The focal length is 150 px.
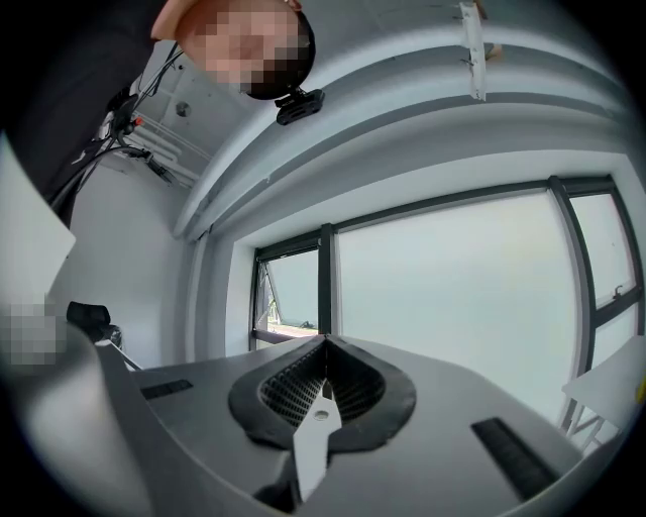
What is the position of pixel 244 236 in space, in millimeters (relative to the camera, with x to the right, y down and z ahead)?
(-697, -195, 1224)

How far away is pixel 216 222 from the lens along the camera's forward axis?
151.0 cm

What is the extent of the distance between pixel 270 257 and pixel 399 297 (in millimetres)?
1126

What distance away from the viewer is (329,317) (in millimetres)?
905

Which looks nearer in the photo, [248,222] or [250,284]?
[248,222]

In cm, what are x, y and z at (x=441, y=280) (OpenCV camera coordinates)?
(60.7, 10.9, 68.8)

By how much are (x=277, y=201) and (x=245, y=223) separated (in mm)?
437

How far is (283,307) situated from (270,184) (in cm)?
116.2

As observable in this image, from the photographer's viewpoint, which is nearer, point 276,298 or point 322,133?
point 322,133

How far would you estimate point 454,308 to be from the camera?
622mm

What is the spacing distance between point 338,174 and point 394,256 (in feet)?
1.862

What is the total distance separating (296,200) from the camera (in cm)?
92.7

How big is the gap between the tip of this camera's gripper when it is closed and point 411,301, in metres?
0.821

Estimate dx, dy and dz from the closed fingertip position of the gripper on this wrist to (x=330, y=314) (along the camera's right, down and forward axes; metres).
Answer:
(0.037, 0.285, 0.800)

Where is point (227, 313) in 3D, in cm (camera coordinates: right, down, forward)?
(-86.4, 47.8, 117.6)

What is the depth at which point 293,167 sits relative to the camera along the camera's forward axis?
83.9 cm

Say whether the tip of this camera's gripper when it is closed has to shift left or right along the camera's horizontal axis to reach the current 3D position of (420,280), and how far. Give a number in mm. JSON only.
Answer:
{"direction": "right", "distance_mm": 520}

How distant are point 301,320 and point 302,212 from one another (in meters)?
0.996

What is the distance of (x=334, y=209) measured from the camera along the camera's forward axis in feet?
2.890

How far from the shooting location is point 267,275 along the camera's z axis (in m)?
1.533

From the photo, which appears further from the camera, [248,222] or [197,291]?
[197,291]

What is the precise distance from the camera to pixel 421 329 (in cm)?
69.2

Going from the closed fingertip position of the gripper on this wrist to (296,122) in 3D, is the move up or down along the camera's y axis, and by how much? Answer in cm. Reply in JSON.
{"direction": "up", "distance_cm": 69.2}

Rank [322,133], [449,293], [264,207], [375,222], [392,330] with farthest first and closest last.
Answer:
1. [264,207]
2. [375,222]
3. [392,330]
4. [449,293]
5. [322,133]

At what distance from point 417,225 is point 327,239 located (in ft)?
1.889

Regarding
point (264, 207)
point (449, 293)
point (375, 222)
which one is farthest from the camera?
point (264, 207)

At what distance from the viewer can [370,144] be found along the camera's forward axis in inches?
26.43
